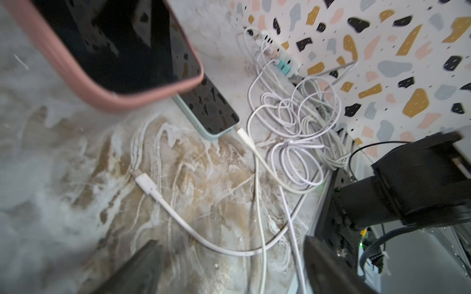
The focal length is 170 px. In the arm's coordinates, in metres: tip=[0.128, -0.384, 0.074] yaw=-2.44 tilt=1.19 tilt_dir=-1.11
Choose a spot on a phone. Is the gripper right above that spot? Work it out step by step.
Phone: pixel (213, 117)
Going straight down, the gripper lands at: (195, 259)
Offset right in the picture ≈ -0.002 m
Offset up in the picture ≈ 0.146 m
Picture right, in the arm's axes = (cos(yaw), sin(yaw)) = (cos(-2.44), sin(-2.44)) = (-0.764, -0.645)
Picture up, in the arm's axes = (-sin(yaw), cos(yaw)) = (0.645, -0.764)
Move = offset right × picture right + offset up × picture up = -0.002 × (-0.764, -0.645) + 0.146 × (0.645, -0.764) = (0.096, -0.110) m
Target = tip + move = (0.128, -0.384) + (0.096, -0.110) = (0.224, -0.494) m
Length of the move = √(0.096² + (-0.110)²) = 0.146 m
Lined up (within 0.02 m)? 0.146 ≥ 0.02, so no
